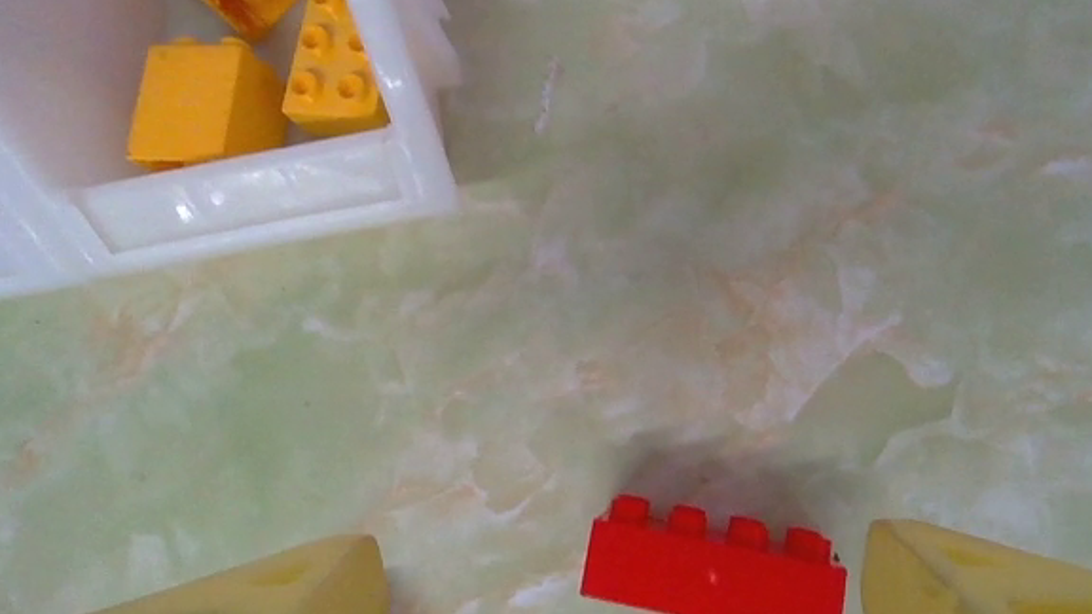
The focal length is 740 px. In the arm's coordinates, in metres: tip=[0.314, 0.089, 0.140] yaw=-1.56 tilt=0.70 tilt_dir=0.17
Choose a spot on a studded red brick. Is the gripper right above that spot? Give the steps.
Studded red brick: pixel (713, 573)
Spot straight below the gripper: (674, 514)
Error right in the image ~ 0.009 m
Error up in the image ~ -0.014 m
Image right, in the arm's axes = (cos(yaw), sin(yaw)) = (cos(-1.56), sin(-1.56)) = (0.011, -1.000)
Image up, in the arm's axes = (-sin(yaw), cos(yaw)) = (1.000, 0.011)
Move = error right * image right + error up * image up = 0.009 * (0.011, -1.000) + (-0.014) * (1.000, 0.011) = (-0.014, -0.009) m
Target = tip + move = (0.314, 0.089) + (-0.014, -0.009) = (0.300, 0.080) m
Distance to move = sqrt((-0.014)**2 + (-0.009)**2) = 0.017 m
Lined up (within 0.02 m)? 0.017 < 0.02, so yes
